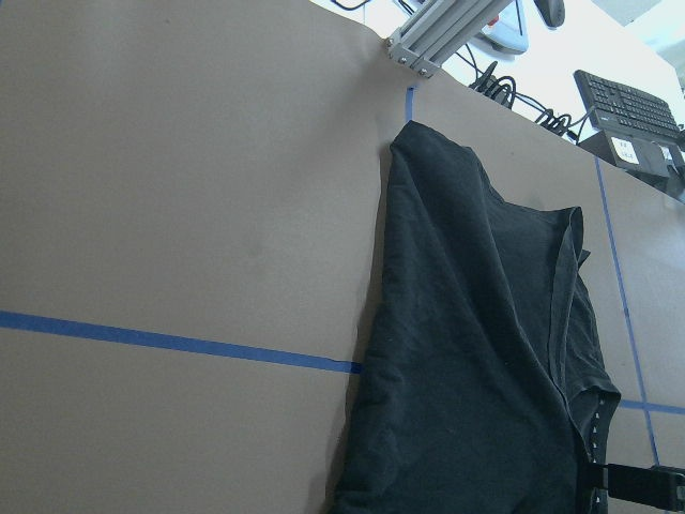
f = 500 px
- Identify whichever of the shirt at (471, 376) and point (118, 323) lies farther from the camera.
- The shirt at (471, 376) is further.
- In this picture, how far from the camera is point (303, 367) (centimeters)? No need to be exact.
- Around 41 cm.
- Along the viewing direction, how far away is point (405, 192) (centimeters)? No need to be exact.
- Close to 51 cm.
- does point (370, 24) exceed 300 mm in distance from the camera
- Yep.
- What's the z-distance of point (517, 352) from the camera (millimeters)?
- Maybe 529 mm.
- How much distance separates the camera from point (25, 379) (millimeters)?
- Approximately 304 mm.
